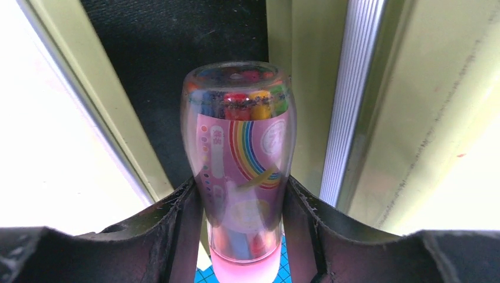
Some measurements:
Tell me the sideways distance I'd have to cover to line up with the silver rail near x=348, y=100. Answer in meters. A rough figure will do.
Right 0.05 meters.

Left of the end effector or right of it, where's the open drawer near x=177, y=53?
Left.

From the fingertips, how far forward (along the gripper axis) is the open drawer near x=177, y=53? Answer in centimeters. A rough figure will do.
8 centimeters.

